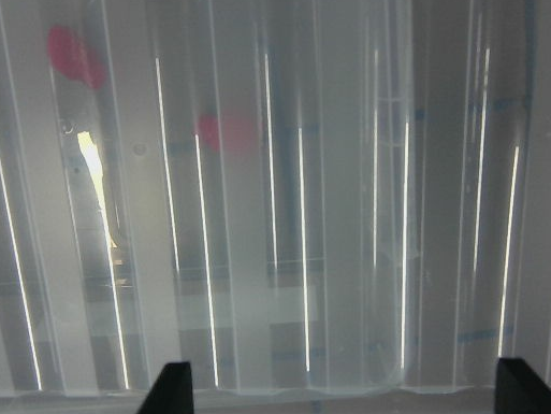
how far away is the point at <548, 22> from the camera in this shot
Report lengths in centimeters. Answer in JSON.
=> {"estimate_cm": 43.0}
At what distance from the camera does the point at <155, 400> appear in centimeters? Answer in JSON.
=> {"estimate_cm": 12.6}
Looking at this photo, what's the depth of the point at <541, 65> in centimeters? Answer in JSON.
=> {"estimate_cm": 44.1}
Identify the one closer to the camera: the point at <486, 122> or the point at <186, 377>. Answer in JSON.
=> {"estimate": "point at <186, 377>"}
